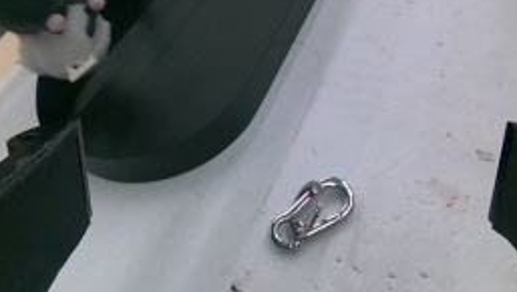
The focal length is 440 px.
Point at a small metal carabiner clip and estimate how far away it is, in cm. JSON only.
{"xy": [302, 230], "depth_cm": 22.0}
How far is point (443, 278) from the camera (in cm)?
19.6
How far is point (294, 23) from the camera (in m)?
0.296
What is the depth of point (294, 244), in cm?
21.5
